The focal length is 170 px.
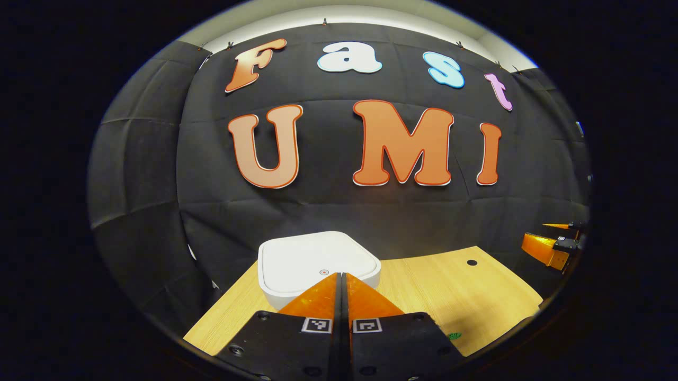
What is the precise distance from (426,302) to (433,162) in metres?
0.568

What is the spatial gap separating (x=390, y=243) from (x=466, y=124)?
664mm

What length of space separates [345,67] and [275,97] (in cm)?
28.3

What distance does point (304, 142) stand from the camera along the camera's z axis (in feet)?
1.718

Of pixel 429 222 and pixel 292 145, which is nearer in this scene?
pixel 292 145

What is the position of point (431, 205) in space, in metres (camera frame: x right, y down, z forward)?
(0.364, 0.039, 0.603)

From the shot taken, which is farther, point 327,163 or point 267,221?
point 267,221

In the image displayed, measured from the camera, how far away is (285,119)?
19.22 inches

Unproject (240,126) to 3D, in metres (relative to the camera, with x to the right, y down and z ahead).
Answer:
(-0.372, -0.300, 0.507)

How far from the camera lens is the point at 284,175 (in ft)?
1.831

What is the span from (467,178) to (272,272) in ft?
2.496

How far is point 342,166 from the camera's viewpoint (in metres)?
0.550

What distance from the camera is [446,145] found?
0.506m

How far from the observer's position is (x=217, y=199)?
58.5cm

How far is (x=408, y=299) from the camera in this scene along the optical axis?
0.458 meters

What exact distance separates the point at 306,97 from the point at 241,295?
85.6 centimetres

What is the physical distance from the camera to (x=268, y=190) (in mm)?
601

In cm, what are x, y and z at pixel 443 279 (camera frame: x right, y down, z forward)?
(42.5, 38.8, 52.1)

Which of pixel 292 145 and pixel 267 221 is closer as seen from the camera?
pixel 292 145

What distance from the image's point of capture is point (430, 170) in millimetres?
540

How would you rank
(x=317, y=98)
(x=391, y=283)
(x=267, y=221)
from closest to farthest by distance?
(x=317, y=98), (x=391, y=283), (x=267, y=221)

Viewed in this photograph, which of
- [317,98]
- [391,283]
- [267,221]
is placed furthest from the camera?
[267,221]

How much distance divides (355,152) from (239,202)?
50.9cm
